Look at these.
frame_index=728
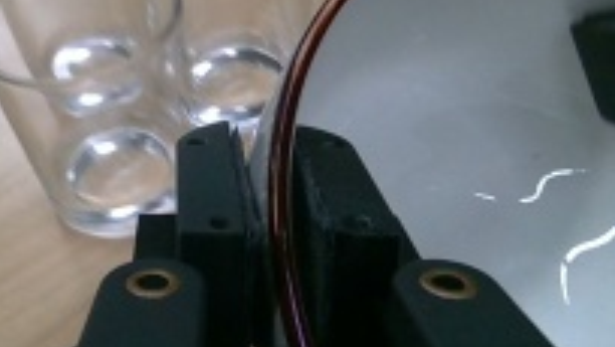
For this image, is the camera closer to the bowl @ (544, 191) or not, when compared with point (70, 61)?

Yes.

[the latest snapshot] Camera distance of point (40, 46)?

244 millimeters.

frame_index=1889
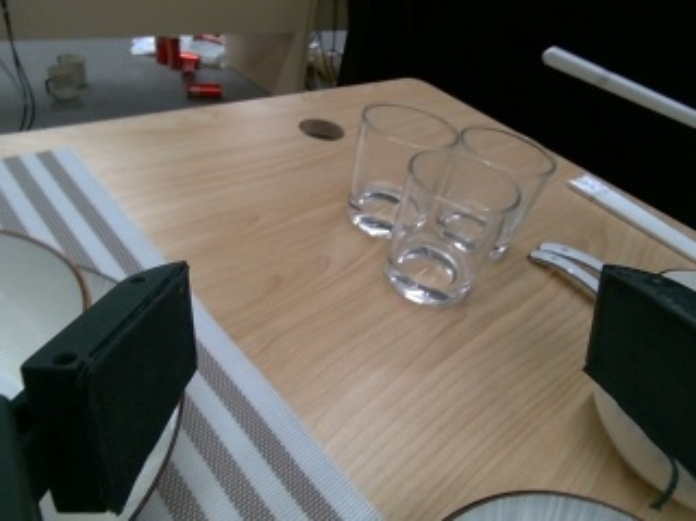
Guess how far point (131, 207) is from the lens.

342 millimeters.

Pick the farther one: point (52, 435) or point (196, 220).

Point (196, 220).

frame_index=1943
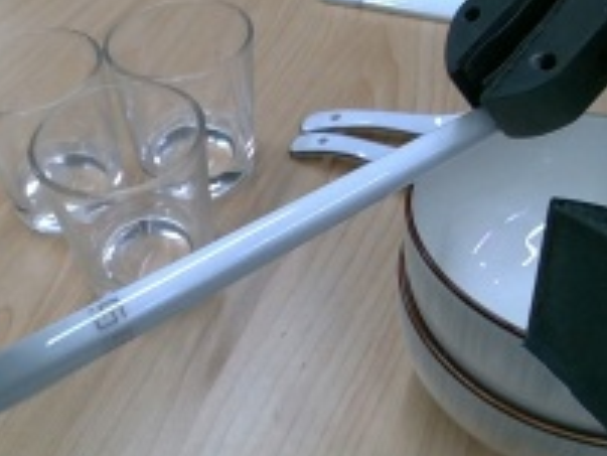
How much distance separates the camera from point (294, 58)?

437 millimeters.

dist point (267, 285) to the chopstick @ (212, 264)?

205 millimeters.

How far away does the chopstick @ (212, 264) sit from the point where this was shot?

109 millimeters.

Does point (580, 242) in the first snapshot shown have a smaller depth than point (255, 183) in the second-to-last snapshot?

Yes.

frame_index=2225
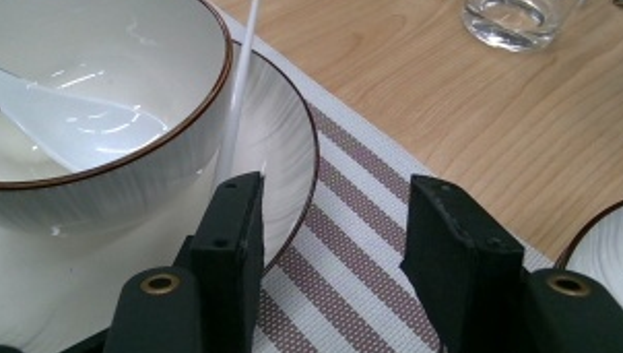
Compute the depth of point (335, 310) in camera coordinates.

180 millimeters.

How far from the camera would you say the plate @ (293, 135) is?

206 millimeters.

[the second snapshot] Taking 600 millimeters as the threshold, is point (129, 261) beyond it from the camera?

No.

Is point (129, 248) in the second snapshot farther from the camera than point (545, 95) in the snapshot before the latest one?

Yes.

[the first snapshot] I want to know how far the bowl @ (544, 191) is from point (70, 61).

192 millimeters.

